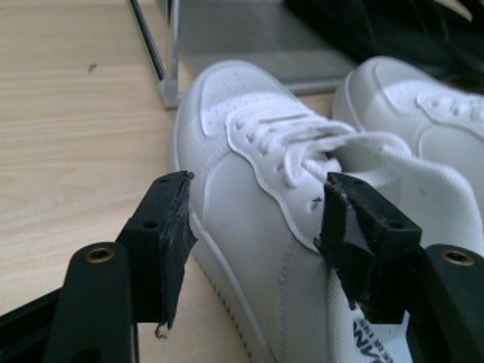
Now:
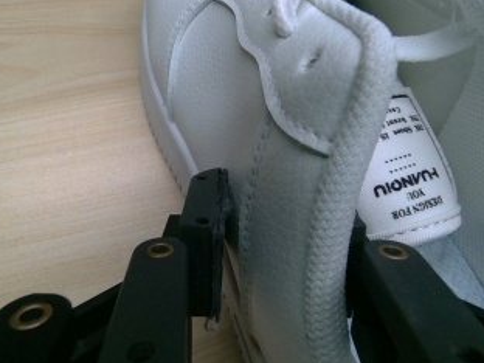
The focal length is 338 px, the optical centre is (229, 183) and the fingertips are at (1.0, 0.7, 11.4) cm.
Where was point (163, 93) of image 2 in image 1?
[198, 211]
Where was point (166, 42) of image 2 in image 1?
[199, 176]
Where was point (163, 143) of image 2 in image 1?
[199, 250]
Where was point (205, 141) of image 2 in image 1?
[239, 252]
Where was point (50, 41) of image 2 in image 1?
[104, 165]
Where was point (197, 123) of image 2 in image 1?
[230, 235]
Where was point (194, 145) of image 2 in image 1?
[230, 255]
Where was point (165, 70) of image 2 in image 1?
[200, 196]
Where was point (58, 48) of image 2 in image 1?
[110, 171]
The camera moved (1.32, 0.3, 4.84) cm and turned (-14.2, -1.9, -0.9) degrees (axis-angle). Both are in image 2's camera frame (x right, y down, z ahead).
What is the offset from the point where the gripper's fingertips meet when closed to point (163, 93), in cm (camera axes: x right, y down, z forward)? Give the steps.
In image 1: (198, 211)
Lens distortion: small
Corrected for the turn = (198, 211) rotated by (14.2, 1.9, 0.9) degrees = (209, 126)
Shift in x = 209 - 163 = 46 px
Pixels from centre = 209 - 229 = -20 px
Depth = (focal length * move right - pixels from centre * move ahead) / shift = (338 * 1.32 - (-20) * 4.84) / 46 = (446.16 - (-96.8)) / 46 = 542.96 / 46 = 11.8 cm
Right of the camera = (x - centre x) * depth / focal length = (163 - 229) * 11.8 / 338 = -2.3 cm
Down from the camera = (y - centre y) * depth / focal length = (93 - 183) * 11.8 / 338 = -3.1 cm
From the fingertips = (right, down, depth) - fingertips = (-2.3, -3.1, 11.8) - (1.0, 0.7, 11.4) = (-3.3, -3.8, 0.4) cm
Between the fingers? no
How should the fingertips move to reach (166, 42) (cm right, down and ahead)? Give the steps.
In image 1: (199, 176)
Lens distortion: small
Corrected for the turn = (199, 176) rotated by (14.2, 1.9, 0.9) degrees = (210, 90)
Shift in y = 90 - 42 = 48 px
Pixels from centre = 90 - 183 = -93 px
Depth = (focal length * move down - pixels from centre * move ahead) / shift = (338 * 0.3 - (-93) * 4.84) / 48 = (101.4 - (-450.12)) / 48 = 551.52 / 48 = 11.5 cm
Right of the camera = (x - centre x) * depth / focal length = (166 - 229) * 11.5 / 338 = -2.1 cm
Down from the camera = (y - centre y) * depth / focal length = (42 - 183) * 11.5 / 338 = -4.8 cm
From the fingertips = (right, down, depth) - fingertips = (-2.1, -4.8, 11.5) - (1.0, 0.7, 11.4) = (-3.1, -5.5, 0.1) cm
Between the fingers? no
